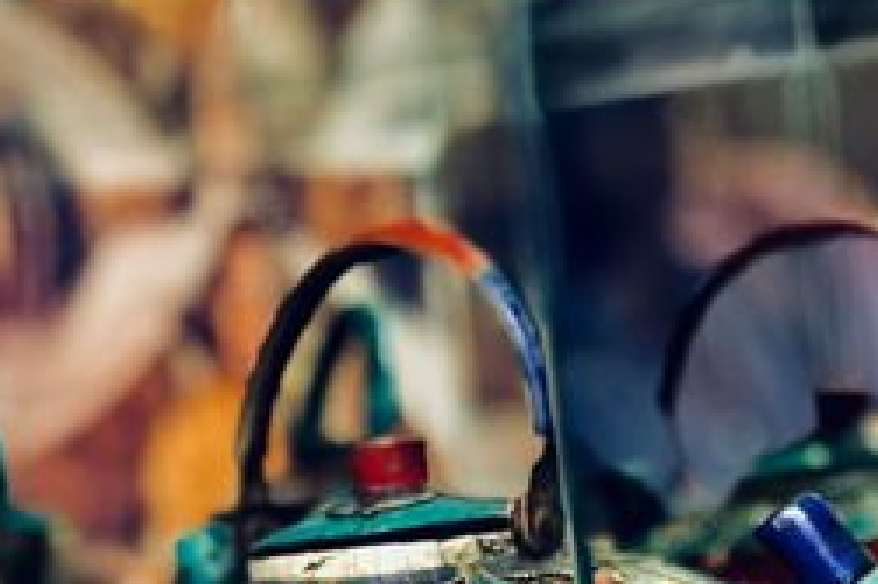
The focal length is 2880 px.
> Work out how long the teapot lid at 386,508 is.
Approx. 0.060 metres.
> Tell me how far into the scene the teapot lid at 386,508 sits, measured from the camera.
Approx. 0.669 metres.
